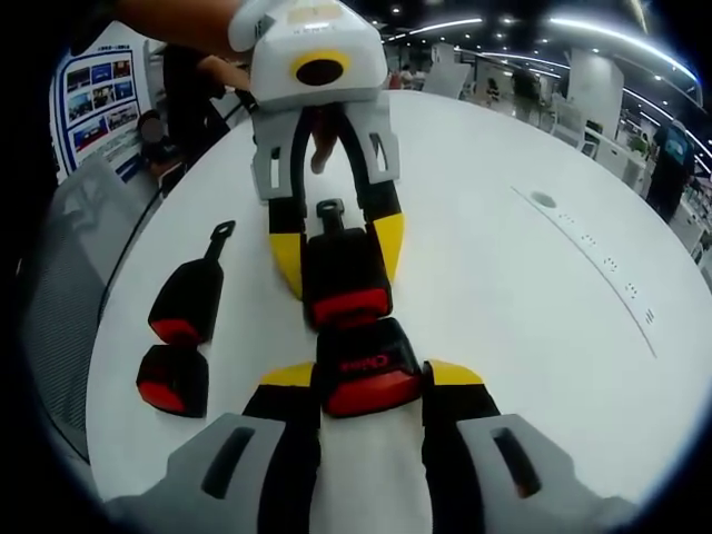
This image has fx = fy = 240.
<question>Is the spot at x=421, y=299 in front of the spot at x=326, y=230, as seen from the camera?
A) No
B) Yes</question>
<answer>B</answer>
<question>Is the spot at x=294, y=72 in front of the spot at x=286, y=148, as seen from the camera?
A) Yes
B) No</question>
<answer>A</answer>
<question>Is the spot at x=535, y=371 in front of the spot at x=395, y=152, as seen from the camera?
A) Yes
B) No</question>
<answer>A</answer>
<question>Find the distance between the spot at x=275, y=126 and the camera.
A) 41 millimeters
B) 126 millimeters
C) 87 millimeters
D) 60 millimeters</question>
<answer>B</answer>
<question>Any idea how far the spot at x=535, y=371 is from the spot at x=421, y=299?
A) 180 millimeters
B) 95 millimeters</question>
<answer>B</answer>
